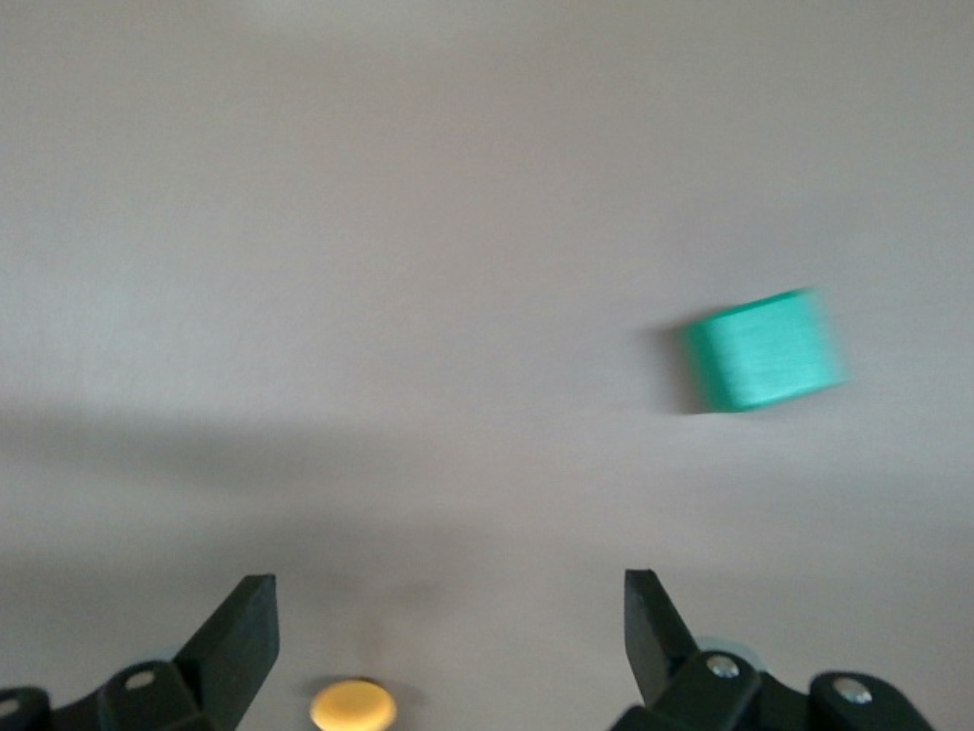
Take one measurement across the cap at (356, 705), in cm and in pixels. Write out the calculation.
Real span ≈ 4.4 cm
Edge pixels: (311, 705), (396, 705)
Span in pixels = 396 - 311 = 85 px
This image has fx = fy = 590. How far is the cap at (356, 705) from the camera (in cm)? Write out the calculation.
Distance from the camera = focal length * real span / span in pixels = 590 * 4.4 / 85 = 30.5 cm
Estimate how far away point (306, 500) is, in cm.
32.3
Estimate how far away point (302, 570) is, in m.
0.320
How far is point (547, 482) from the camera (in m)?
0.324
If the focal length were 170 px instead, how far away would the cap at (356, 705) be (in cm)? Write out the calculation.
Distance from the camera = focal length * real span / span in pixels = 170 * 4.4 / 85 = 8.8 cm
